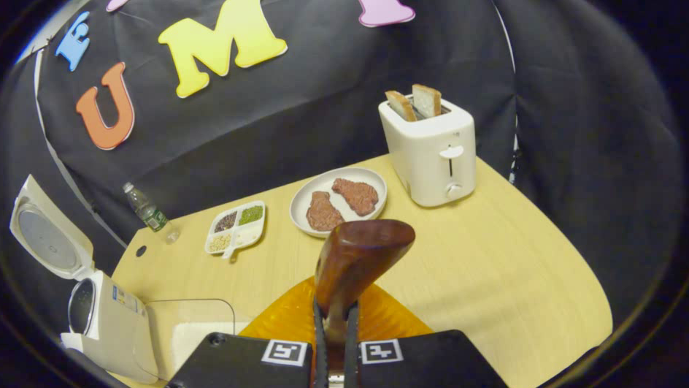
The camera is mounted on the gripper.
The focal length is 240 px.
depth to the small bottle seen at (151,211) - 46.0cm
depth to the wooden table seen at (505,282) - 23.2cm
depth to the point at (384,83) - 57.4cm
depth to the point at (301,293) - 12.1cm
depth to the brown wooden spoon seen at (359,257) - 7.8cm
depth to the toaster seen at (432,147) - 30.6cm
